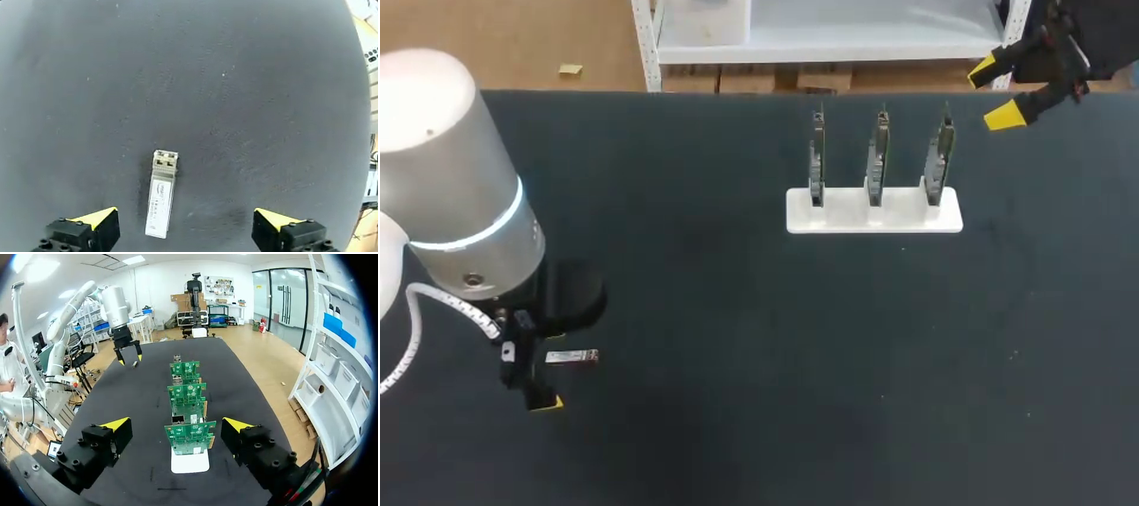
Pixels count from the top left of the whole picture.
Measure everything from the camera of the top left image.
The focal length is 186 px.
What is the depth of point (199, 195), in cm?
11.4
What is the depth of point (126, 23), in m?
0.126
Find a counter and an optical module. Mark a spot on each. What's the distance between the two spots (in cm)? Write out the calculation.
Counter: at (158, 61), depth ~ 12.2 cm
Optical module: at (161, 193), depth ~ 10.7 cm
Gap across the image ~ 8.8 cm
Depth gap = 12.2 - 10.7 = 1.5 cm
Straight-line distance = sqrt(gap across the image**2 + depth gap**2) = sqrt(8.8**2 + 1.5**2) = 8.9 cm
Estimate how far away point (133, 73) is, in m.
0.122
